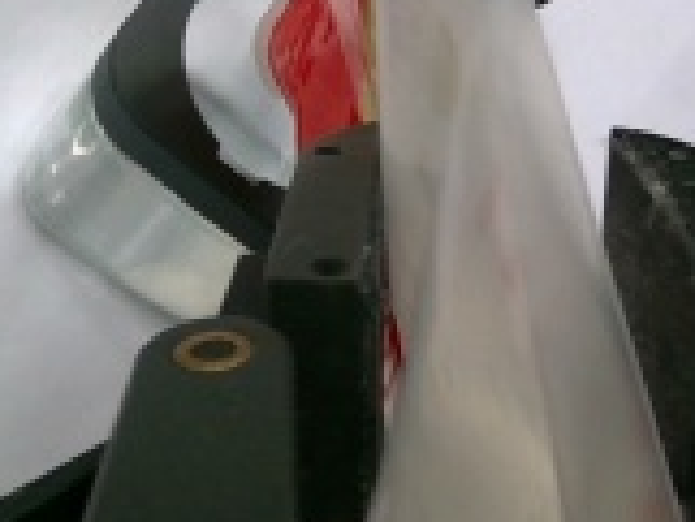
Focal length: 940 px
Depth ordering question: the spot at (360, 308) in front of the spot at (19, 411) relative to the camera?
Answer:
Yes.
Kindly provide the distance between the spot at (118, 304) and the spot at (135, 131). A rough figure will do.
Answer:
Around 8 centimeters.
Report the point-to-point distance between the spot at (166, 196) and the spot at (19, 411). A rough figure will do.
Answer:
It's about 8 centimeters.
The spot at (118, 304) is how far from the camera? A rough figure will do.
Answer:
Approximately 27 centimeters.
